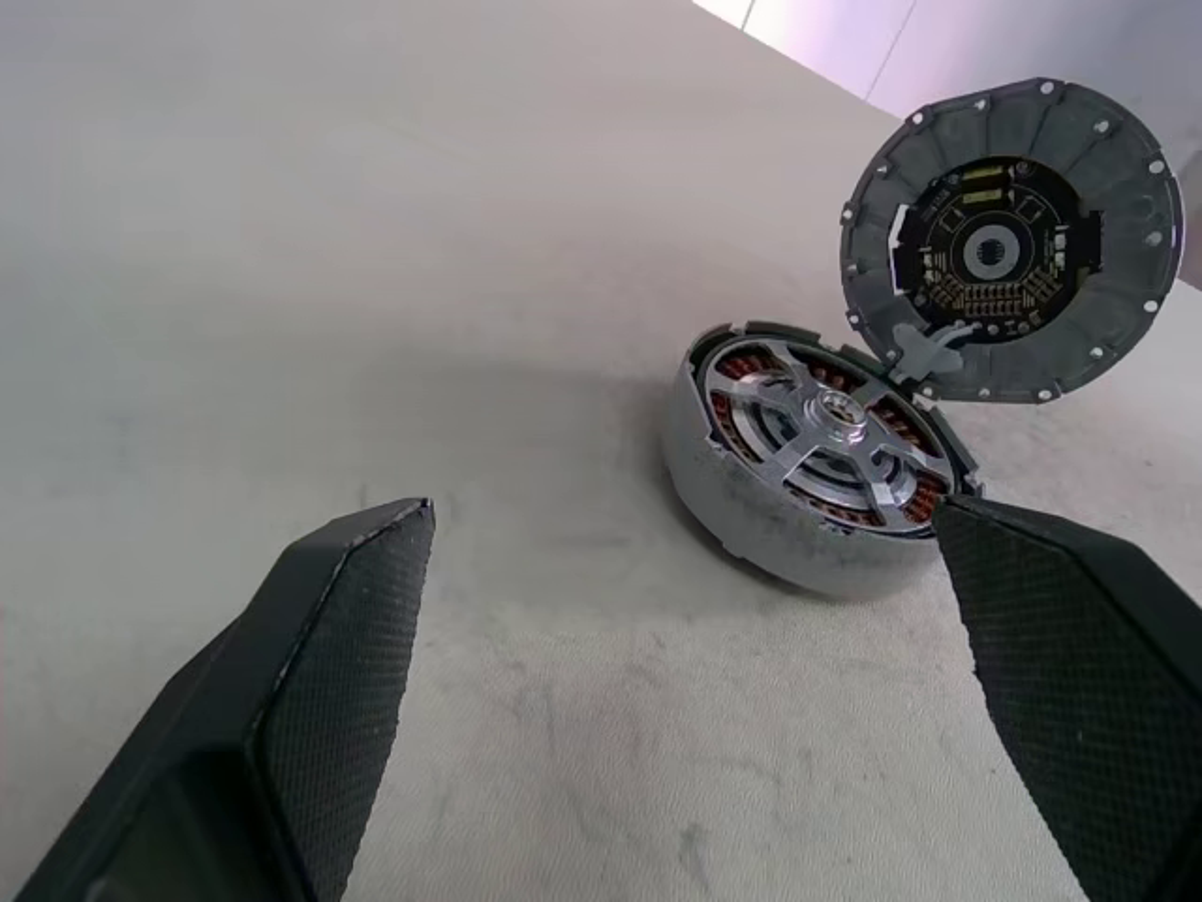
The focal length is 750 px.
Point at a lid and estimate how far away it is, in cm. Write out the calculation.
Position in the image: (1017, 226)
Edges: (1012, 85), (1012, 401)
Size in pixels = 401 - 85 = 316 px
True size ≈ 8.8 cm
Distance = focal length · true size / size in pixels = 750 · 8.8 / 316 = 20.9 cm
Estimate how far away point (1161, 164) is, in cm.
17.9
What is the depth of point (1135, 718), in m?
0.066
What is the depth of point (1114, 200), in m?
0.187
